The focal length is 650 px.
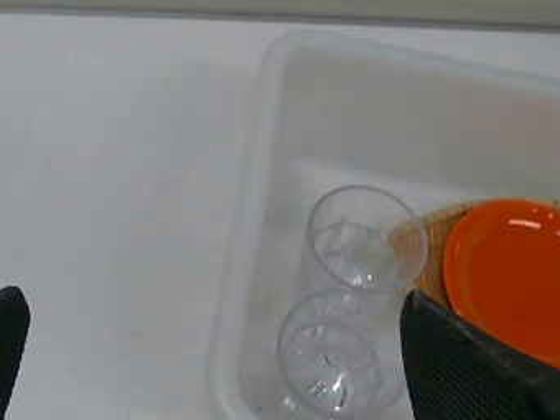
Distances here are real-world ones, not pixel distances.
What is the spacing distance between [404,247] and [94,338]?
0.791 feet

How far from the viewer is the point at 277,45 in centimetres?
47.9

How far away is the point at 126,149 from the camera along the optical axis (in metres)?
0.552

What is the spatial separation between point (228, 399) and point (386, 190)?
291 mm

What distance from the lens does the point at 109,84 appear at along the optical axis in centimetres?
58.7

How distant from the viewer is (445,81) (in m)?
0.505

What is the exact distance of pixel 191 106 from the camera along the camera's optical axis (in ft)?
1.939

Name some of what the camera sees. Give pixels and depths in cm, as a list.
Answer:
- orange plate (536,284): 52.0 cm
- bin (277,124): 44.4 cm
- cups (350,305): 51.1 cm

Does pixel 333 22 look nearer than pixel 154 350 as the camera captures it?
No

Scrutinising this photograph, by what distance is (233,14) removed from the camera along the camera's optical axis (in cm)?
67.4

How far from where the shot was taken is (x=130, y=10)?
2.131ft

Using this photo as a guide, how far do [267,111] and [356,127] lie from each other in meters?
0.123

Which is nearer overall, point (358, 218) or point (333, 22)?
point (358, 218)

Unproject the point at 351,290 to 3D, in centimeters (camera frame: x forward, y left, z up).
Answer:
(51.4, -5.6, -6.4)

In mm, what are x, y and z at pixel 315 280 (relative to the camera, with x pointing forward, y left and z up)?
(518, -28, -57)

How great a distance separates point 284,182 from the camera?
0.563 meters

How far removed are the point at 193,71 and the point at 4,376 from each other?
1.680ft

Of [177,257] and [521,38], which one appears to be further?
[521,38]
